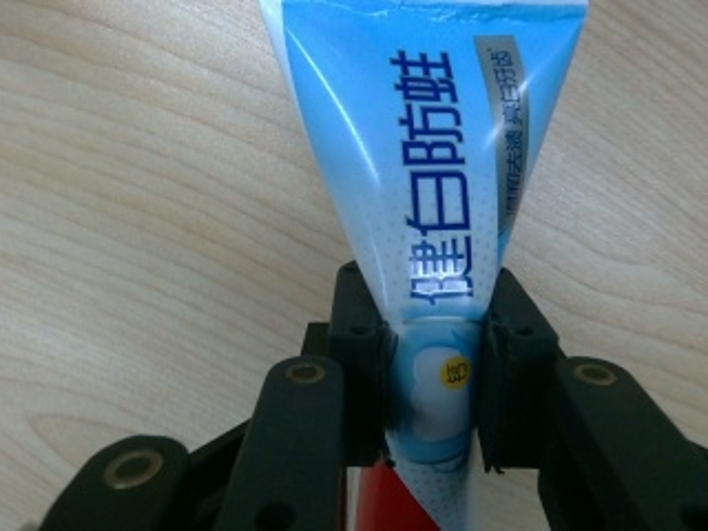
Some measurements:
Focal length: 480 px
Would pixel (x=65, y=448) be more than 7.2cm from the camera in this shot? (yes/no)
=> Yes
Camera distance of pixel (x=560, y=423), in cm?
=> Maybe 6.6cm.
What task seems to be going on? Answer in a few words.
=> Gripping a toothpaste tube
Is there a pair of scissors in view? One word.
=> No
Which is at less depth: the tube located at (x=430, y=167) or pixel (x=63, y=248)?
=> It's the tube located at (x=430, y=167).
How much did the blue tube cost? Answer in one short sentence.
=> I can't tell its price from the photo.
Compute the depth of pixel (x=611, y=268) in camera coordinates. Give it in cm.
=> The depth is 13.5cm.
